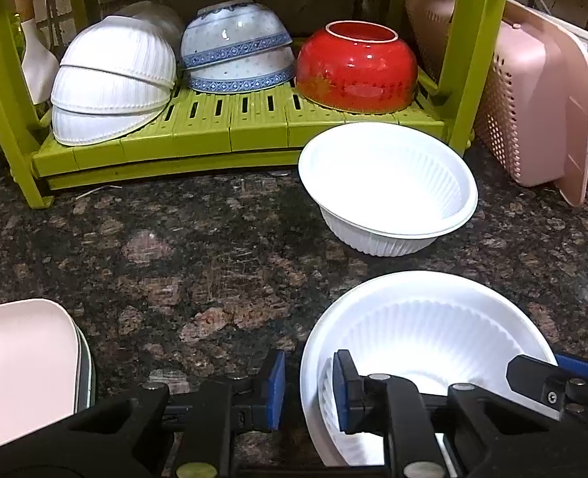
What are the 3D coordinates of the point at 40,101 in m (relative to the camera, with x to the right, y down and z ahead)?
(-0.283, -0.158, 0.345)

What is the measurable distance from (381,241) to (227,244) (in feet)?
0.385

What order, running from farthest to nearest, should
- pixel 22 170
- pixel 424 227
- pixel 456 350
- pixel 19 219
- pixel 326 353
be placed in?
1. pixel 19 219
2. pixel 22 170
3. pixel 424 227
4. pixel 456 350
5. pixel 326 353

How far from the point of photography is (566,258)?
28.6cm

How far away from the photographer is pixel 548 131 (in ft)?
0.950

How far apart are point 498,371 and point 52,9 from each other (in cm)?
67.6

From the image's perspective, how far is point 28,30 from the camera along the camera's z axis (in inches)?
11.90

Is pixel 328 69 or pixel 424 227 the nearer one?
pixel 424 227

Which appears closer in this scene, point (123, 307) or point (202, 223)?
point (123, 307)

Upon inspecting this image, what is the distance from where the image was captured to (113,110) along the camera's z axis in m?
0.289

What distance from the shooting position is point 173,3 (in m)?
0.456

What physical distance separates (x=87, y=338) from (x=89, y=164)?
161 mm

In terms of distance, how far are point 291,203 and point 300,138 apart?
0.057 m

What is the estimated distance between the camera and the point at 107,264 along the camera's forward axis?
28.0 centimetres

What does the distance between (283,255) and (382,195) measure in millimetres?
96

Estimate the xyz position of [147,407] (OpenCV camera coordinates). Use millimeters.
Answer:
(-35, 39, 80)

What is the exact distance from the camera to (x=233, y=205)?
1.069 ft

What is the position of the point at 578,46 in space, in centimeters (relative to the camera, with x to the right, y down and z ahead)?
(20.6, -14.9, 20.1)

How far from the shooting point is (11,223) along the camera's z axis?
12.44 inches

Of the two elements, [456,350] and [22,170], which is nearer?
[456,350]

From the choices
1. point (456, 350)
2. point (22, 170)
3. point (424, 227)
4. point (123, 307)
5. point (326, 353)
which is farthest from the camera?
point (22, 170)

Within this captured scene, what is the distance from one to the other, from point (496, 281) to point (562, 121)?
0.544 ft

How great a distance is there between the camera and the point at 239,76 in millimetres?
350
